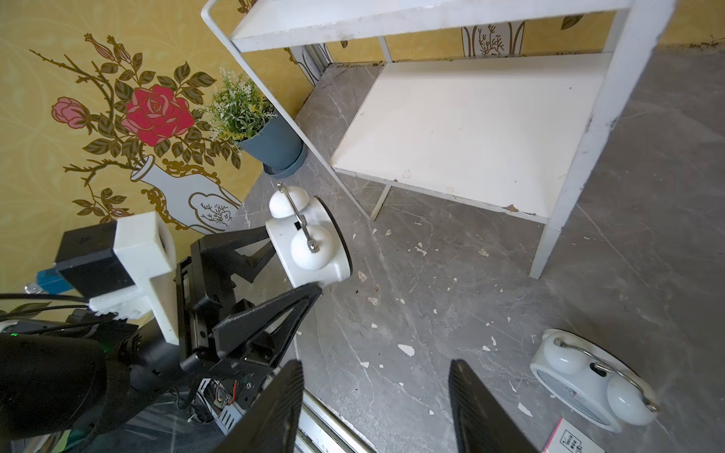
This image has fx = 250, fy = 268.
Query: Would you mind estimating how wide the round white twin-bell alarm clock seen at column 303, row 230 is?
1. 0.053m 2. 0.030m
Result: 1
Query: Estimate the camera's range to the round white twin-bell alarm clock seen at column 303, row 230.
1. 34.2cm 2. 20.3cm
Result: 2
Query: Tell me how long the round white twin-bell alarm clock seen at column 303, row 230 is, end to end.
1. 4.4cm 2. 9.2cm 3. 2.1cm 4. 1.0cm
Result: 2
